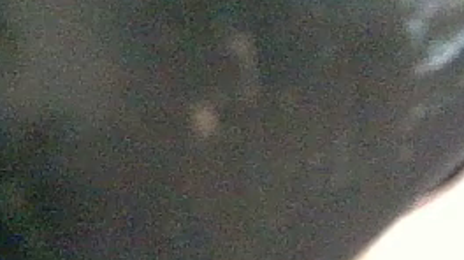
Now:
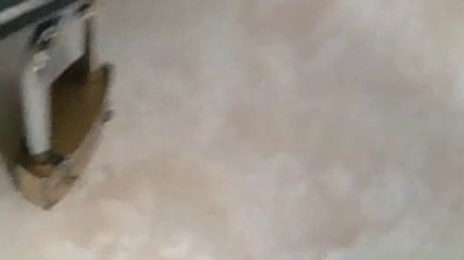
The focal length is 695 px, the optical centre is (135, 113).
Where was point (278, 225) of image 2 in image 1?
out of view
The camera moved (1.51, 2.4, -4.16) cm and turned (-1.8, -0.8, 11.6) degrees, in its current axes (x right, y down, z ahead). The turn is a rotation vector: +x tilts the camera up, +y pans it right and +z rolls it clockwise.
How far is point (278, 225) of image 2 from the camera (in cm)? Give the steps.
Match in image 1: out of view, so can't triangulate
Depth: about 24.1 cm
